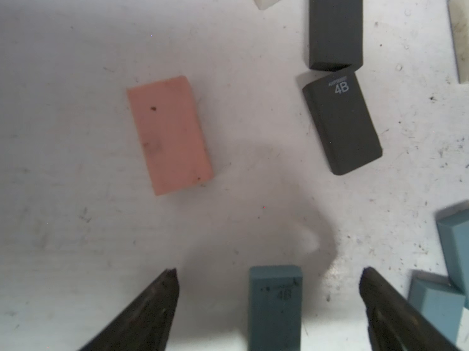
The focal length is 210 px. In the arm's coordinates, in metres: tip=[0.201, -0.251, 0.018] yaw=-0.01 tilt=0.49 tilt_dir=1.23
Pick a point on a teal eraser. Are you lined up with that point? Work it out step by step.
Teal eraser: at (274, 307)
Spot straight below the gripper: (266, 277)
Error right in the image ≈ 0.004 m
Error up in the image ≈ -0.013 m
Image right, in the arm's axes = (cos(yaw), sin(yaw)) = (cos(-0.01), sin(-0.01)) = (1.000, -0.010)
Image up, in the arm's axes = (-sin(yaw), cos(yaw)) = (0.010, 1.000)
Move = error right × image right + error up × image up = 0.004 × (1.000, -0.010) + (-0.013) × (0.010, 1.000) = (0.004, -0.013) m
New position = tip + move = (0.201, -0.251) + (0.004, -0.013) = (0.205, -0.264) m
Distance to move = √(0.004² + (-0.013)²) = 0.014 m
Lined up (within 0.02 m)? 0.014 < 0.02, so yes
